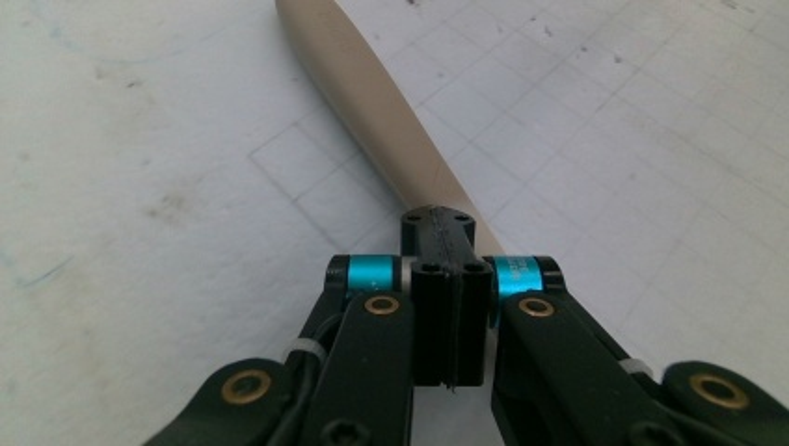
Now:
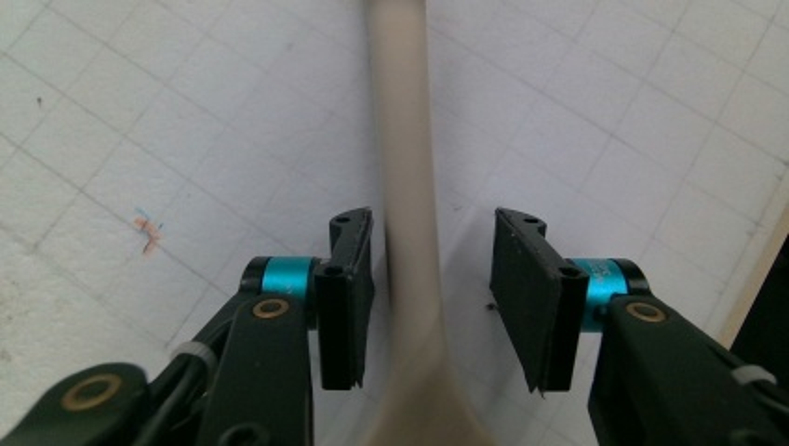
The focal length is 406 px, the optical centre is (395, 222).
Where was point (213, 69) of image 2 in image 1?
[563, 181]
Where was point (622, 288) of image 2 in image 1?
on the gripper
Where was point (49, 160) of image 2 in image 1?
hidden
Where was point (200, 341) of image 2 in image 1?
on the gripper
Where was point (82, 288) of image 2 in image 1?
hidden
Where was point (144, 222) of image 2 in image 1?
hidden
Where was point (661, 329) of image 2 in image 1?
on the gripper
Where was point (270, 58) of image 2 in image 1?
[614, 183]
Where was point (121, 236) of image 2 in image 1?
hidden
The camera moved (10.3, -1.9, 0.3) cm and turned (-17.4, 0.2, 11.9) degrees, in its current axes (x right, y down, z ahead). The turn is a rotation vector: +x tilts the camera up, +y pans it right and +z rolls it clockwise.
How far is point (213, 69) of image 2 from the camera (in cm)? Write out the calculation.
In image 1: (563, 181)
Lens distortion: small
With the camera's turn undone = (563, 181) rotated by (17.4, -0.2, -11.9) degrees = (551, 11)
Shift in x = 551 - 213 = 338 px
Pixels from centre = 551 - 395 = 156 px
Depth = (focal length * move right - pixels from centre * move ahead) / shift = (406 * 10.3 - 156 * 0.3) / 338 = (4181.8 - 46.8) / 338 = 4135 / 338 = 12.2 cm
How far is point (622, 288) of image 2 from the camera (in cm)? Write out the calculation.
In image 1: it moves with the camera, so can't triangulate
Depth by eye ≈ 7.5 cm
